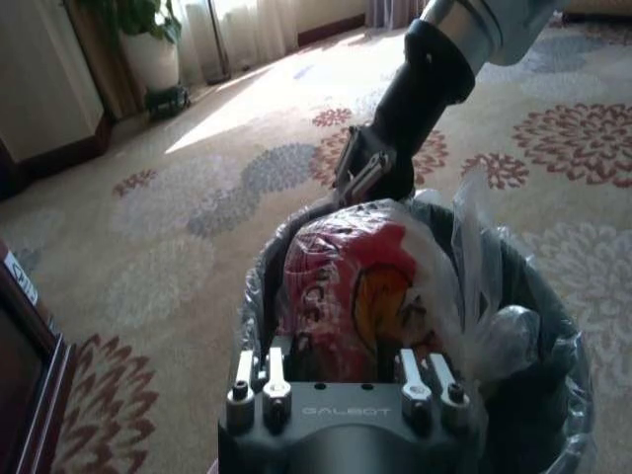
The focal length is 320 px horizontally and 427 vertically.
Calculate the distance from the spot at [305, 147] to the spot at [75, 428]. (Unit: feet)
about 3.7 feet

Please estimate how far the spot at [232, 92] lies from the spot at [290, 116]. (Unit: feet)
about 2.7 feet

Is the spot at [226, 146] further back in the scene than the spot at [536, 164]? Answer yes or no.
yes

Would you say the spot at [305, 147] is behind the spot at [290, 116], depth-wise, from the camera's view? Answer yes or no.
no

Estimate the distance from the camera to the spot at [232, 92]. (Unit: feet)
about 7.9 feet

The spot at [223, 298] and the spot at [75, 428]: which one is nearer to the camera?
the spot at [75, 428]

